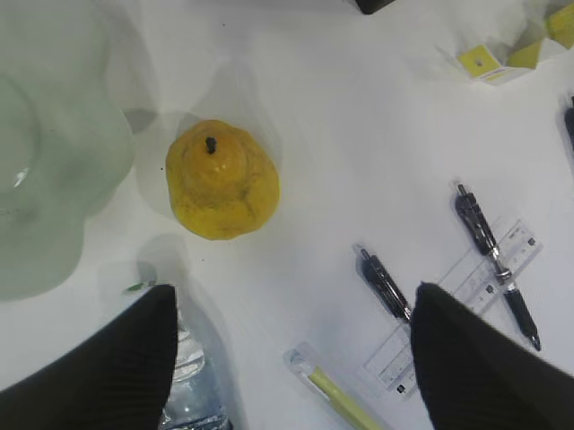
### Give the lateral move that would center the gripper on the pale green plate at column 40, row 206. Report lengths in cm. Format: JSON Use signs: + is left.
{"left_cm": 15.9}

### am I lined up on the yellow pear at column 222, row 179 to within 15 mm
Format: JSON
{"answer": false}

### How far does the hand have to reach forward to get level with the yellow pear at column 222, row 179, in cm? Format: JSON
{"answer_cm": 11.3}

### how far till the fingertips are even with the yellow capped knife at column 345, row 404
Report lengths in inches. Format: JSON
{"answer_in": 5.6}

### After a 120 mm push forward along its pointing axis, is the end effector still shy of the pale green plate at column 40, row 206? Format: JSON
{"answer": true}

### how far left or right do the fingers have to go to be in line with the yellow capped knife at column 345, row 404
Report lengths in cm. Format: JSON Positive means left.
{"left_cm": -3.8}

